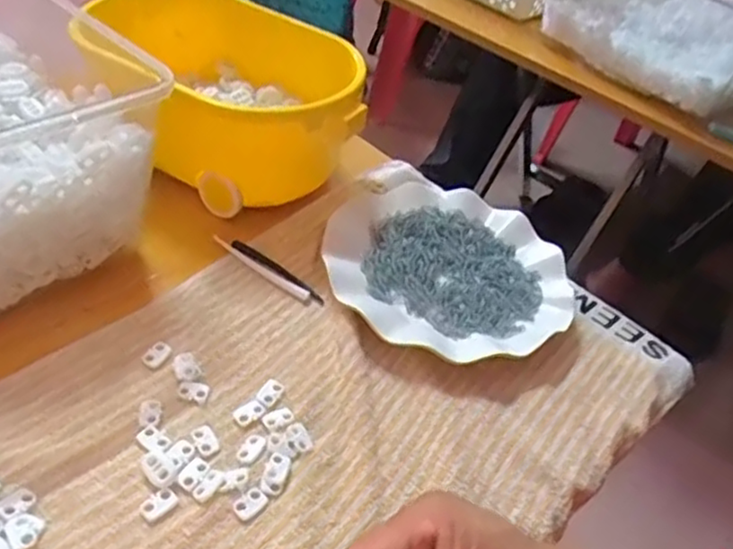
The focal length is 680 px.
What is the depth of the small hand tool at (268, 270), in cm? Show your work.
Opposite edges: (215, 235), (309, 302)
Real size parallel to the image plane ≈ 8.5 cm
Size in pixels = √((309 - 215)² + (302 - 235)²) = 115 px
Distance = focal length × real size / size in pixels = 680 × 8.5 / 115 = 50.3 cm
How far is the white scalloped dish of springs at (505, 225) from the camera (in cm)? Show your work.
Opposite edges: (327, 222), (570, 326)
Real size parallel to the image plane ≈ 20.3 cm
Size in pixels = √((570 - 327)² + (326 - 222)²) = 264 px
Distance = focal length × real size / size in pixels = 680 × 20.3 / 264 = 52.3 cm
